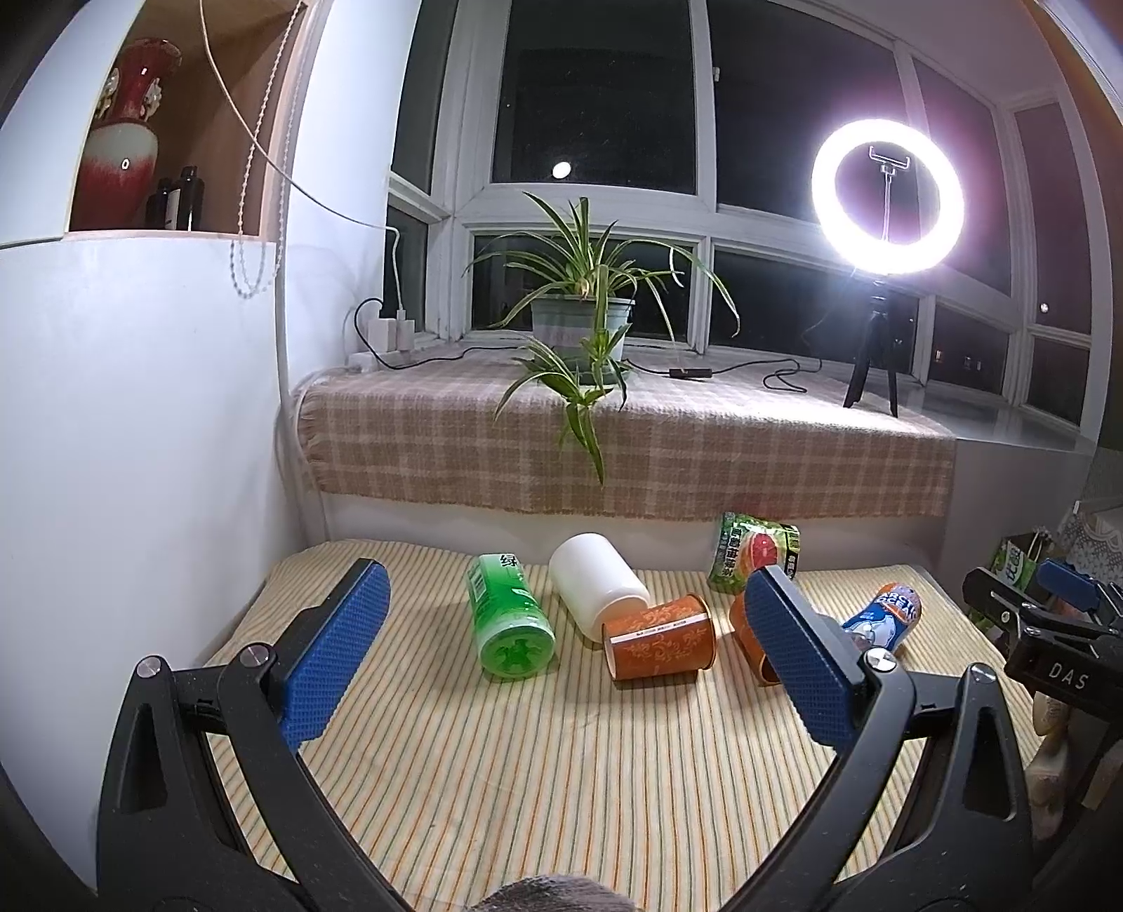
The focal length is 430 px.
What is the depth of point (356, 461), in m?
0.487
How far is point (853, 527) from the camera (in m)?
0.489
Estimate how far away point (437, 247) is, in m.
1.065
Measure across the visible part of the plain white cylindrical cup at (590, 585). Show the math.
Actual size ≈ 6.8 cm
Edge pixels: (565, 603), (625, 561)
Size in pixels = √((625 − 565)² + (603 − 561)²) = 73 px
